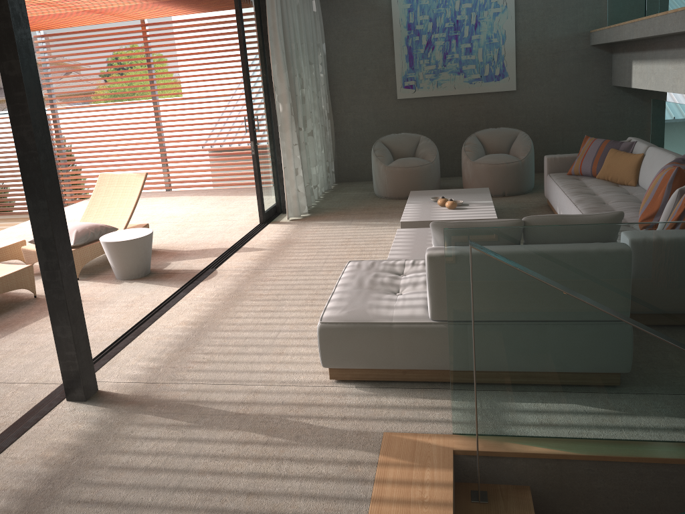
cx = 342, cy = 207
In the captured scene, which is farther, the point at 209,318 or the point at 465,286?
the point at 209,318

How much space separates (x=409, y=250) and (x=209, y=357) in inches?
70.8

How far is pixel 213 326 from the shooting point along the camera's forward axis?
417cm

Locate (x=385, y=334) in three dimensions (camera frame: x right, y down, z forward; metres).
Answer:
(0.23, 0.67, 3.10)

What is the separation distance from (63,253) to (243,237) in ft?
11.1

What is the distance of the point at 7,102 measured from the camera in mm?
2949

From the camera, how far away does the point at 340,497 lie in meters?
2.37

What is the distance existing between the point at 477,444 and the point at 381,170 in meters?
5.54

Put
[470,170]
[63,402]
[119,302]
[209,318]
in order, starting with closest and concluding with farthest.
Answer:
1. [63,402]
2. [209,318]
3. [119,302]
4. [470,170]

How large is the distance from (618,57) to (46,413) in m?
7.79

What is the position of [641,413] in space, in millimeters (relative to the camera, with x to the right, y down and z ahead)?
(1282, 883, 2537)

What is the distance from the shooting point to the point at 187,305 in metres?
4.61

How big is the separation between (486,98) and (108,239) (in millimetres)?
5699

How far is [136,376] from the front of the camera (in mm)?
3530

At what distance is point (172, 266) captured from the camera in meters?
5.75

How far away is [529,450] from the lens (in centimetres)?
256

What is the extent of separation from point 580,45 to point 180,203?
6.20 meters

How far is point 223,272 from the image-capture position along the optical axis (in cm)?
536

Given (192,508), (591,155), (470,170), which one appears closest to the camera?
(192,508)

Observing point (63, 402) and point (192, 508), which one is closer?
point (192, 508)

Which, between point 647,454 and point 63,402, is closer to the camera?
point 647,454

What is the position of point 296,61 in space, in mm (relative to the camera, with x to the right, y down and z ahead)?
(-566, -1770, 7198)

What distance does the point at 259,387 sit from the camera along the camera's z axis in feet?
10.8
